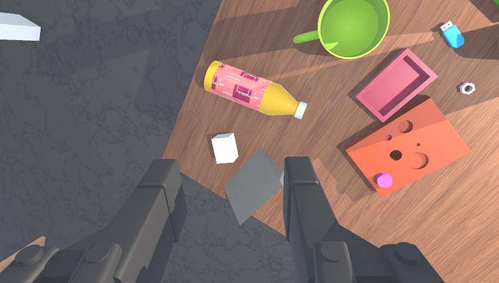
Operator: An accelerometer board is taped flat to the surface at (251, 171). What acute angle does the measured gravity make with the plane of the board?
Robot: Roughly 52°.
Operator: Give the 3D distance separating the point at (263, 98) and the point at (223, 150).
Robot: Roughly 14.2 cm.
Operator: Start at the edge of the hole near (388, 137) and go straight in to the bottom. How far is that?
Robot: Roughly 0.5 cm.
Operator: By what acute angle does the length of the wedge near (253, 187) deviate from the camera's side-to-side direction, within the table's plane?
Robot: Roughly 50°.
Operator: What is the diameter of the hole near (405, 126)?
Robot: Roughly 2.2 cm.
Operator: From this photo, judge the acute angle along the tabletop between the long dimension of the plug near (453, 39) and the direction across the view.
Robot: Roughly 50°.
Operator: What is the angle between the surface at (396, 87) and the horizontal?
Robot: Roughly 0°.
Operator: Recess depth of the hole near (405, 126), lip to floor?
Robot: Roughly 0.8 cm.
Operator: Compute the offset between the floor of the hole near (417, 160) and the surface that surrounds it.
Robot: Roughly 0.5 cm.
